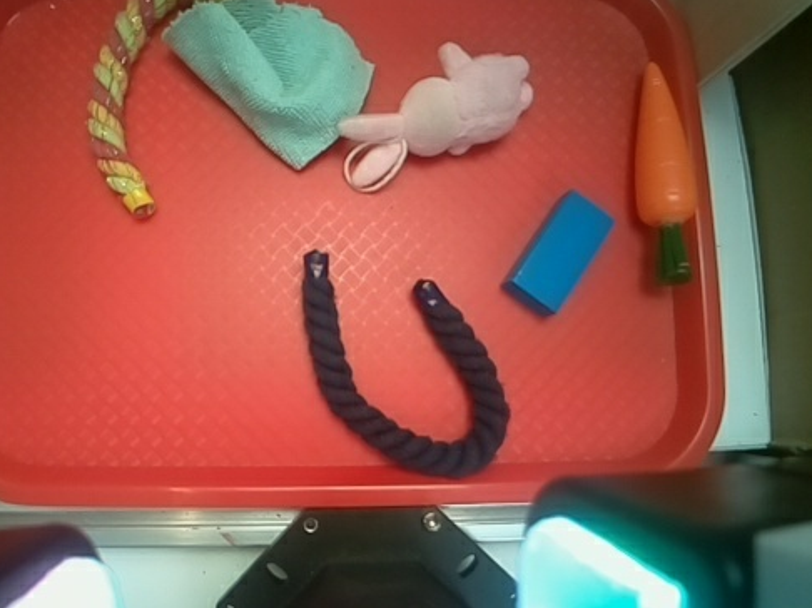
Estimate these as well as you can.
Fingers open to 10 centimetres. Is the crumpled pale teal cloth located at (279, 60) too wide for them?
No
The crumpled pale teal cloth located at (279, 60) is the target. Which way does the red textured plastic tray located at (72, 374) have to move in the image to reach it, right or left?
right
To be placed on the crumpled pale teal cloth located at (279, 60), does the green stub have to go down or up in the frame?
up
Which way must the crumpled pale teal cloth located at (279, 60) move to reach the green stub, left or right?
right
